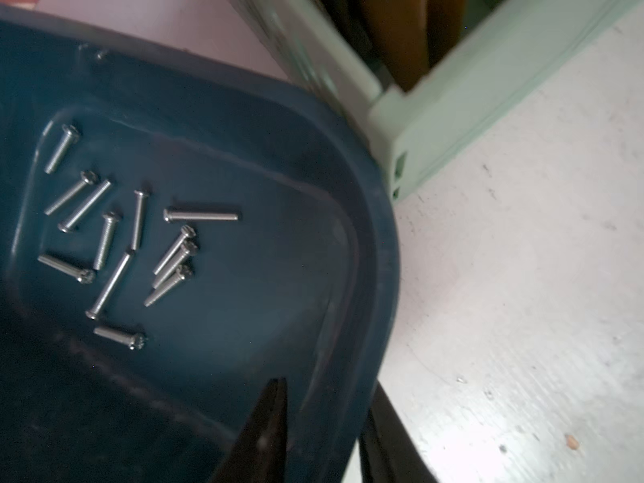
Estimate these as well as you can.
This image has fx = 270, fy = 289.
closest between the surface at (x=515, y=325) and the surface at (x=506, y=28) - the surface at (x=506, y=28)
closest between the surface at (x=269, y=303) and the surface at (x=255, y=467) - the surface at (x=255, y=467)
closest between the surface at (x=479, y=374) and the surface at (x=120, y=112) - the surface at (x=479, y=374)
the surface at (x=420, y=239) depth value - 12.9 cm
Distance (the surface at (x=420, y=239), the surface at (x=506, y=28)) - 9.2 cm
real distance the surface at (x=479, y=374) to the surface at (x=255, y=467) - 10.6 cm
